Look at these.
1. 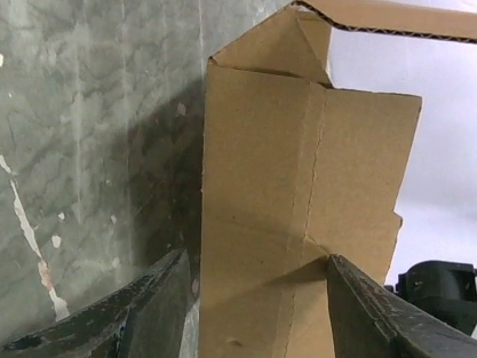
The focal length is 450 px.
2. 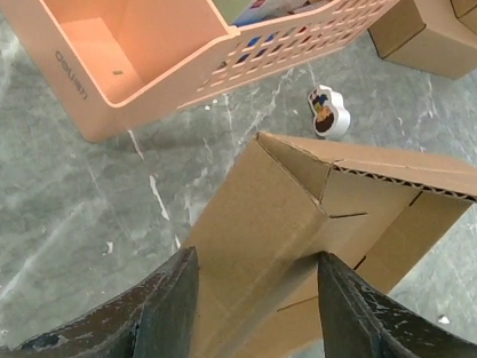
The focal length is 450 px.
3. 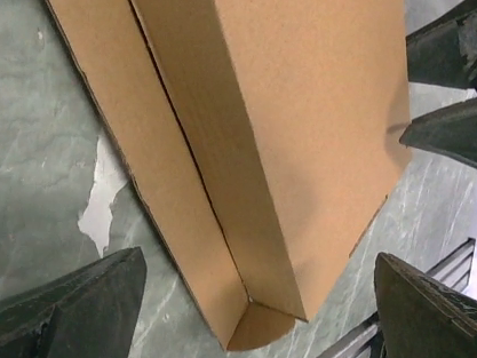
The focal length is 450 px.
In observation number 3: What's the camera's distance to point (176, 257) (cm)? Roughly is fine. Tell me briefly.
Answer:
Roughly 16 centimetres.
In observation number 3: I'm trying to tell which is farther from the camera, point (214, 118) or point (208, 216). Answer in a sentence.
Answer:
I think point (208, 216).
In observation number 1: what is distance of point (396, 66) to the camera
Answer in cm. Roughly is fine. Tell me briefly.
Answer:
Depth: 69 centimetres.
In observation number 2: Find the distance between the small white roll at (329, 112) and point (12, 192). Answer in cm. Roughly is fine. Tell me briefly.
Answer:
Roughly 26 centimetres in a straight line.
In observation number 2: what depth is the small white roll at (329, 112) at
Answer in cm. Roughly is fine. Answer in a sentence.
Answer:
Its depth is about 39 centimetres.
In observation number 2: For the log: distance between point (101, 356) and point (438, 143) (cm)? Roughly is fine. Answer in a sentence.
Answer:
That's roughly 54 centimetres.
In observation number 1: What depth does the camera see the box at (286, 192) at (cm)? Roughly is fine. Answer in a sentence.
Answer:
The box at (286, 192) sits about 15 centimetres away.
